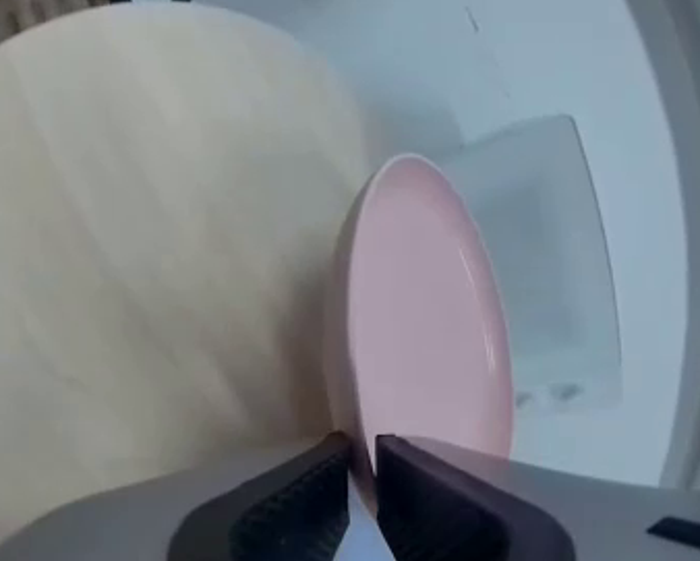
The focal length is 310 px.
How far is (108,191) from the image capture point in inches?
5.57

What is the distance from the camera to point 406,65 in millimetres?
643

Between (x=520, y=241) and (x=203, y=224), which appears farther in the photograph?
(x=520, y=241)

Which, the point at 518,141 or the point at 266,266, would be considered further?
the point at 518,141

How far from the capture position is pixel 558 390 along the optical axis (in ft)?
1.386

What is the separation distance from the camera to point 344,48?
26.41 inches

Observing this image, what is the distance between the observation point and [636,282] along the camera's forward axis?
0.647m

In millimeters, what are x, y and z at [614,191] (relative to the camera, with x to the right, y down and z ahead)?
(619, -213, 586)

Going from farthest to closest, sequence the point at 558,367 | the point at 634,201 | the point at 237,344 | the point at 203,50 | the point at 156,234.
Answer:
the point at 634,201 > the point at 558,367 > the point at 203,50 > the point at 237,344 > the point at 156,234

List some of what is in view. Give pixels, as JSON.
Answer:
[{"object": "pink plate", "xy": [421, 317]}]

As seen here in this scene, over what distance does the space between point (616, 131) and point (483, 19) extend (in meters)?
0.385

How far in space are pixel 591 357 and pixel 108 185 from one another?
21.98 inches

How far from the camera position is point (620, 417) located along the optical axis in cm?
83.3

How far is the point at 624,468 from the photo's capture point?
92.4cm

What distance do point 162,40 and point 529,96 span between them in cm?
70.4

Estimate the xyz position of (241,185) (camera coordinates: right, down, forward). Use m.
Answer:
(-0.081, -0.071, 0.222)

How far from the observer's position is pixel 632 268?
638 millimetres

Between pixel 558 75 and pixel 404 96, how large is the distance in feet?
1.157
